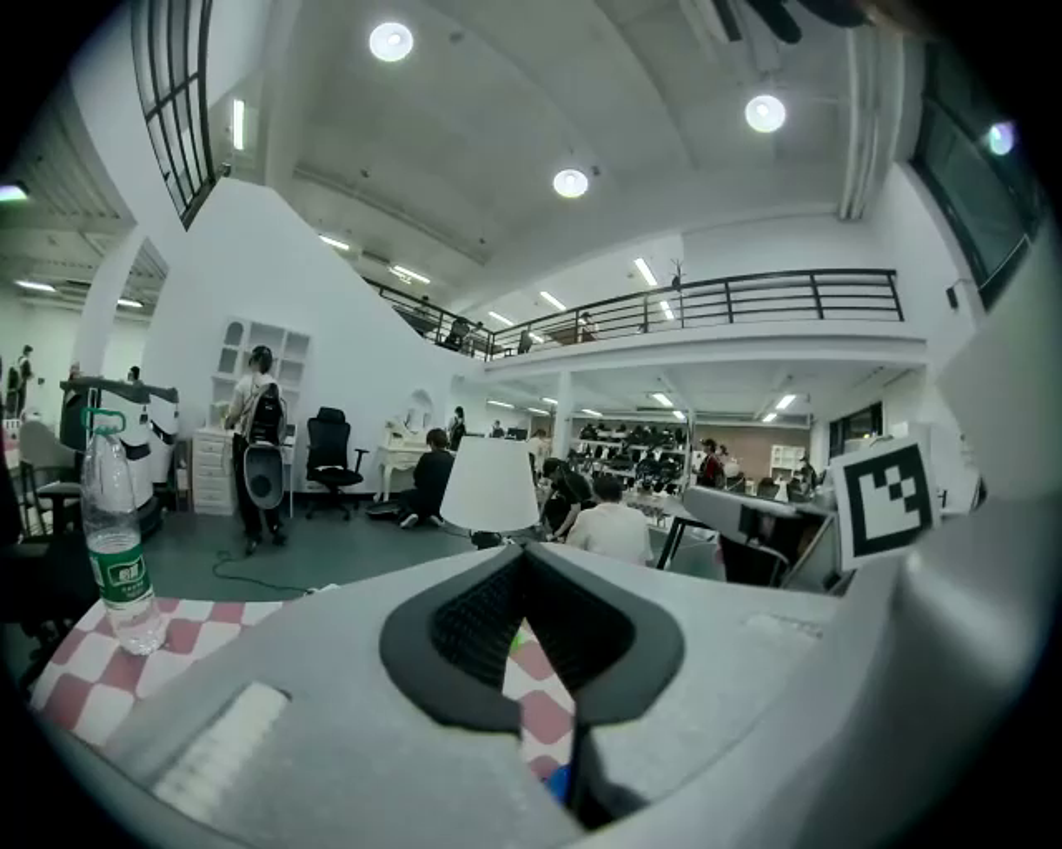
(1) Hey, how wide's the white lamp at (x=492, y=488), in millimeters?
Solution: 167
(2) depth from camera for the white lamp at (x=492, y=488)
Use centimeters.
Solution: 46.0
